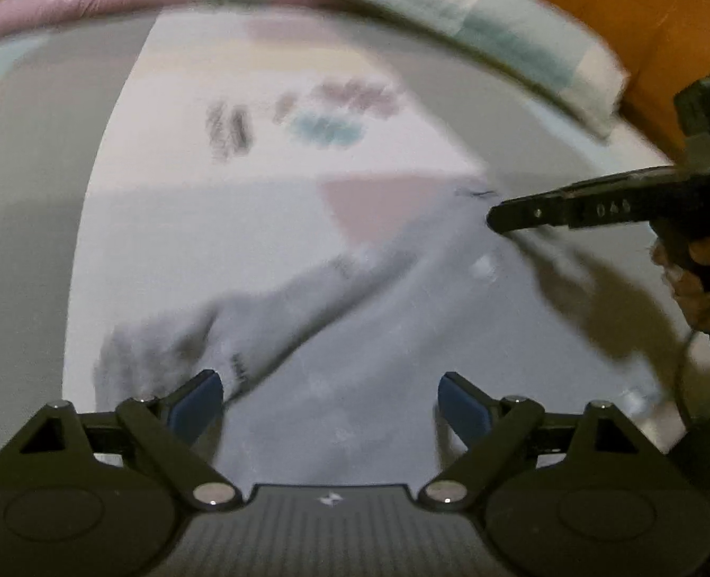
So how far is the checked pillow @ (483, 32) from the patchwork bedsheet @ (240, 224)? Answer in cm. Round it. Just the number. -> 68
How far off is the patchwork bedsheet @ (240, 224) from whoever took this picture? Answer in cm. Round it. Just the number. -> 24
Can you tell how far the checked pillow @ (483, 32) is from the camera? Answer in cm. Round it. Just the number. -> 62
